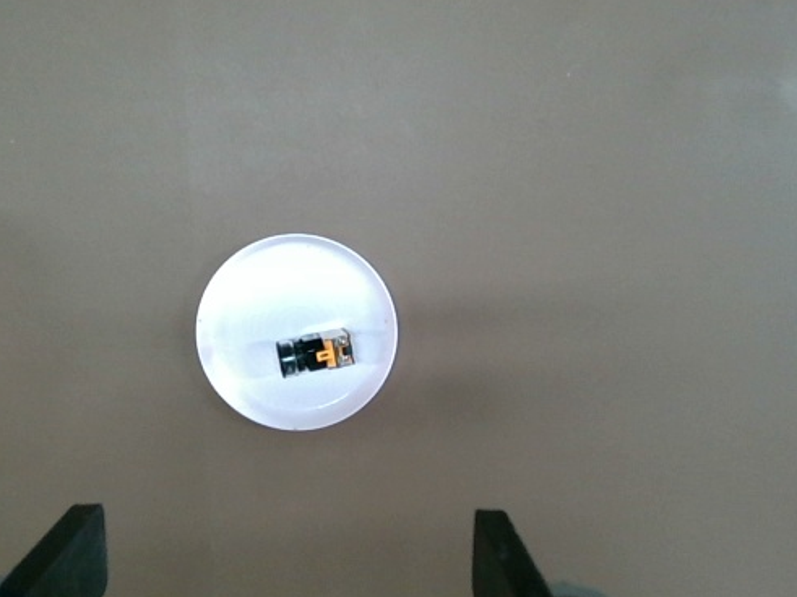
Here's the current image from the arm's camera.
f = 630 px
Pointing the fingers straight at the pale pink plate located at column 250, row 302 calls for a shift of 66 millimetres left and 5 millimetres up.
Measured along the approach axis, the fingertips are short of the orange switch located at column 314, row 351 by 400 millimetres.
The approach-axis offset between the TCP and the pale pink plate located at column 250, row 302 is 430 millimetres.
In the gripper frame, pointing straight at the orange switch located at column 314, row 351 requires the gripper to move down.
